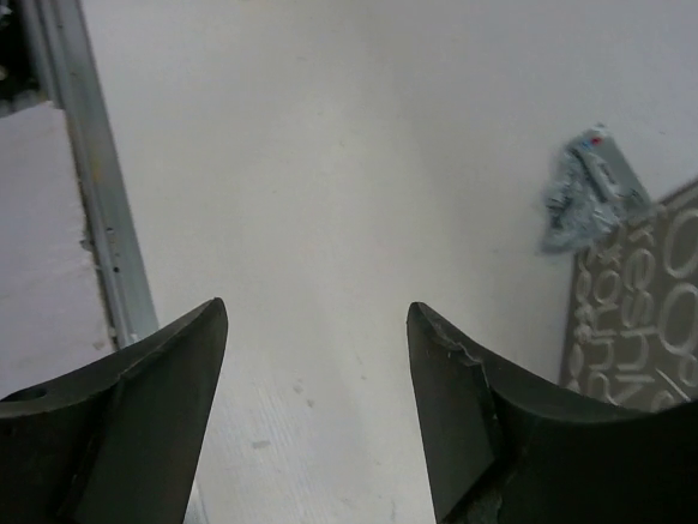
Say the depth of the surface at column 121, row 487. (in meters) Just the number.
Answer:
0.077
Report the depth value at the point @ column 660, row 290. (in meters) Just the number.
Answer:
0.263
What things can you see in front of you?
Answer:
Dark gripper fingers, pale surface, crumpled silvery item, brown patterned item with lettering, metal rail
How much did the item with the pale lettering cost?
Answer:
I can't tell its price from what I see.
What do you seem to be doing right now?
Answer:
My open, empty gripper is over a pale surface, perhaps about to pick something up, but the exact task isn't clear.
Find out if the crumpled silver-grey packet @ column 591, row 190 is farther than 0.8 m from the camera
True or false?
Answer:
false
